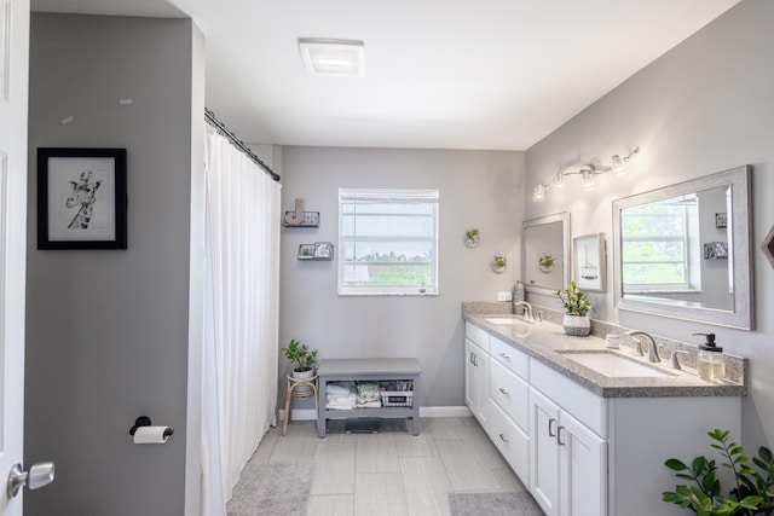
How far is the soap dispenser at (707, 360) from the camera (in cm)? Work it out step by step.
Opposite edges: (707, 332), (712, 381)
Real size ≈ 20.9 cm
Size in pixels = √((712 − 707)² + (381 − 332)²) = 49 px
Focal length ≈ 360 px
Distance from the camera = focal length × real size ÷ size in pixels = 360 × 20.9 ÷ 49 = 153.6 cm
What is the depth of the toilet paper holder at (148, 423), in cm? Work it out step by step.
Opposite edges: (130, 428), (174, 430)
Real size ≈ 18.5 cm
Size in pixels = √((174 − 130)² + (430 − 428)²) = 44 px
Distance from the camera = focal length × real size ÷ size in pixels = 360 × 18.5 ÷ 44 = 151.4 cm
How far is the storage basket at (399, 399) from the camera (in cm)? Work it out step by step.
Opposite edges: (381, 399), (413, 399)
Real size ≈ 27.3 cm
Size in pixels = 413 − 381 = 32 px
Distance from the camera = focal length × real size ÷ size in pixels = 360 × 27.3 ÷ 32 = 307.1 cm
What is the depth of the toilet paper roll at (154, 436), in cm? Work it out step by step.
Opposite edges: (133, 435), (171, 435)
Real size ≈ 15.6 cm
Size in pixels = 171 − 133 = 38 px
Distance from the camera = focal length × real size ÷ size in pixels = 360 × 15.6 ÷ 38 = 147.8 cm
